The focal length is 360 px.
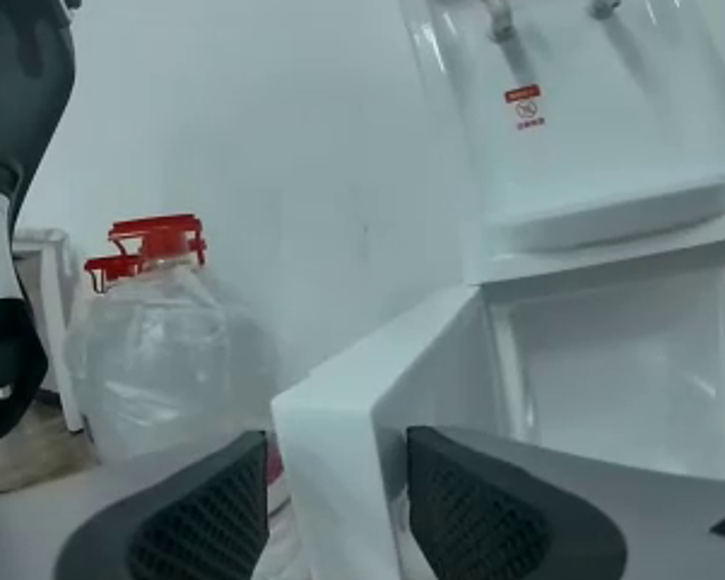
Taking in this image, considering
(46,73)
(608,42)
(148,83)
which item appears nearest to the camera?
(608,42)

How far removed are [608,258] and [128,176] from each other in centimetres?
120.2

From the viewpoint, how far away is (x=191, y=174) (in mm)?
855

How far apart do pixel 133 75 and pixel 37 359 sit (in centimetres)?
97.3

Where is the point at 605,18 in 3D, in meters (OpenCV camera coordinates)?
(0.259, -0.273, 0.281)

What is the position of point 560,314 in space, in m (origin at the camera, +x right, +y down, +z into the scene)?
(0.223, 0.030, 0.389)

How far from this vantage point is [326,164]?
0.711 metres

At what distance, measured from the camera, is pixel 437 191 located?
2.092 ft

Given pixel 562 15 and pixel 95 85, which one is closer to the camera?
pixel 562 15

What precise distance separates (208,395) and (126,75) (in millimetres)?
1188

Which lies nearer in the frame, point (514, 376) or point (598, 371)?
point (514, 376)

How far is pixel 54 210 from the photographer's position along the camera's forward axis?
1.185 meters

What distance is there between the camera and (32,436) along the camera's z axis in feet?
3.527

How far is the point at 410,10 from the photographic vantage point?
32.6 centimetres

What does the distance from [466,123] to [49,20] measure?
696mm

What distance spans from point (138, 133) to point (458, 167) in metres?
1.043

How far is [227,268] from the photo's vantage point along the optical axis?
2.759 ft

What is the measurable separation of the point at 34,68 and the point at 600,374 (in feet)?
3.335

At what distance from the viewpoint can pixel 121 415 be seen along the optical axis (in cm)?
32.5

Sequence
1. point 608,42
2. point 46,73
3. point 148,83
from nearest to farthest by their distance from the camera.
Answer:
point 608,42, point 46,73, point 148,83

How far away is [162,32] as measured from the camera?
860mm

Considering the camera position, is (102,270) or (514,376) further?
(102,270)

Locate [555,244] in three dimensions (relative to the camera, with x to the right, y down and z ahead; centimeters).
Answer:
(17.1, -3.8, 30.3)
